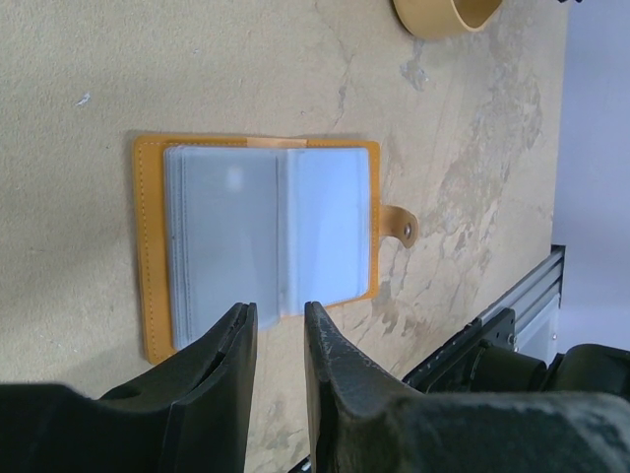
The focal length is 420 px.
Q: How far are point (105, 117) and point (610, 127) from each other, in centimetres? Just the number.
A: 60.7
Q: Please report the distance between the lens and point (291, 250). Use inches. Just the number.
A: 9.2
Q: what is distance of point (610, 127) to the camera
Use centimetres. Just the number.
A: 54.9
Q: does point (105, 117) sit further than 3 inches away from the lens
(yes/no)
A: yes
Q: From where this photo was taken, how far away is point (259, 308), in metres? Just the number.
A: 0.223
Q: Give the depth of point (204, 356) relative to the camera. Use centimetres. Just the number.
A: 9.1
